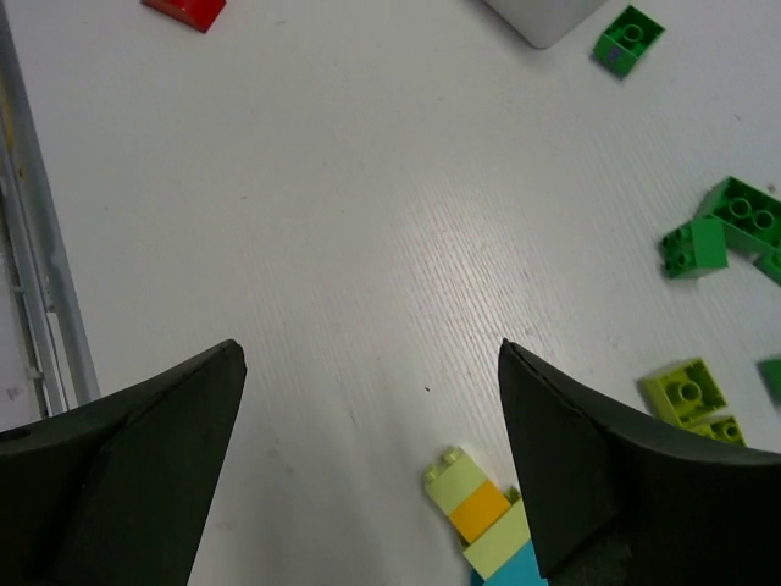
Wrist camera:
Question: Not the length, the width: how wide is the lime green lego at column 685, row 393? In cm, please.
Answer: About 3.8 centimeters

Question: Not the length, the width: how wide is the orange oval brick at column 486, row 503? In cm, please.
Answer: About 1.9 centimeters

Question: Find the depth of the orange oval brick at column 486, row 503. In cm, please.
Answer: About 26.9 centimeters

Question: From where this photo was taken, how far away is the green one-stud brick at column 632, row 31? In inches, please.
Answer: About 13.1 inches

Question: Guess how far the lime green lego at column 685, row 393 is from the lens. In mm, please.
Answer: About 295 millimeters

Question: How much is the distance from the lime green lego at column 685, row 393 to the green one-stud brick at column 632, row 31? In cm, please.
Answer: About 25.1 centimeters

